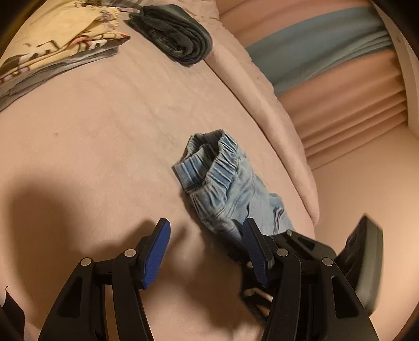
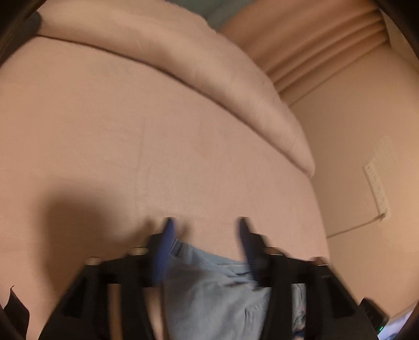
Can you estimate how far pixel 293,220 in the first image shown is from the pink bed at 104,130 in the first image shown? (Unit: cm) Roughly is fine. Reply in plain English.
I'd say 63cm.

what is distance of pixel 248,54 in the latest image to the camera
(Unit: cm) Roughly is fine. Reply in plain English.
Somewhere near 80cm.

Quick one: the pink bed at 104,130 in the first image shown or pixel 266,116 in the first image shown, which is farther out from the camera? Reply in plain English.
Pixel 266,116 in the first image shown, by depth.

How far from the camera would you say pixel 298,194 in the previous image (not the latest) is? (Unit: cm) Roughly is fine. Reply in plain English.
Looks like 79cm.

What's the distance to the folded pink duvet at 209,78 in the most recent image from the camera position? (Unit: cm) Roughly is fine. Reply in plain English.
That's 28cm.

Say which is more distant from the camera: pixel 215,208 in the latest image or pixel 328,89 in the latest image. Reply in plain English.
It would be pixel 328,89 in the latest image.

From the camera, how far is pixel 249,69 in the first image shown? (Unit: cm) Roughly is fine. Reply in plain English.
Around 86cm.

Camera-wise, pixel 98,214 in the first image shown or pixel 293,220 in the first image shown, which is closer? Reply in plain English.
Should be pixel 98,214 in the first image shown.

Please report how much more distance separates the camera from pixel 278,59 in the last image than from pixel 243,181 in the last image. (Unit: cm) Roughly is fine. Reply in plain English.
50cm behind.

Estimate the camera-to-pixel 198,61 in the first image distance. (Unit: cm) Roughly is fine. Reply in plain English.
It's 36cm away.

